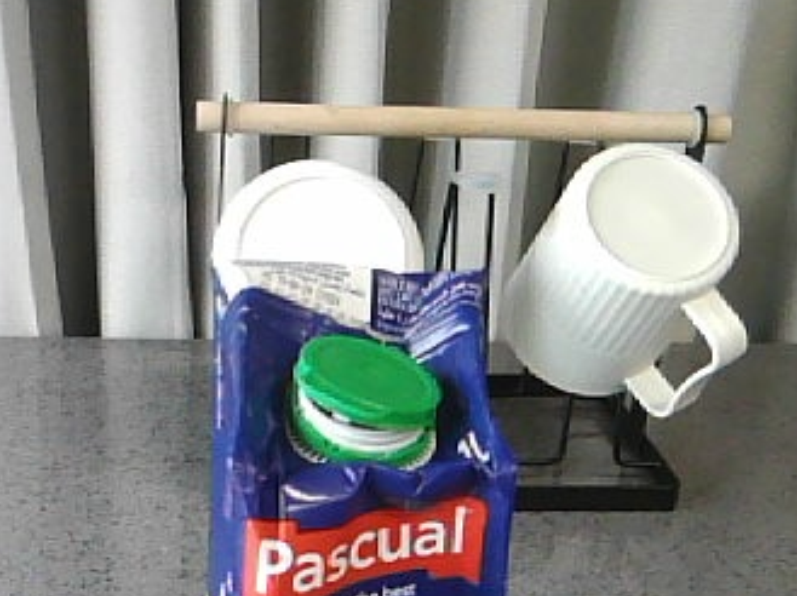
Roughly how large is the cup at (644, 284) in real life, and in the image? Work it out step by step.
Physical size: about 11.6 cm
Edge pixels: (578, 393), (713, 175)
Size in pixels = sqrt((713 - 578)^2 + (393 - 175)^2) = 256 px
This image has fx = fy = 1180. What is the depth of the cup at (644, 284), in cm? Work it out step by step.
Depth = focal length * physical size / size in pixels = 1180 * 11.6 / 256 = 53.5 cm
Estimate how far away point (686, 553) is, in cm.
54.3
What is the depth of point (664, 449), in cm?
63.1
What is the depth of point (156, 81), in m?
0.657
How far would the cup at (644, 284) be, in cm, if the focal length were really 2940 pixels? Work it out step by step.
Depth = focal length * physical size / size in pixels = 2940 * 11.6 / 256 = 133.2 cm
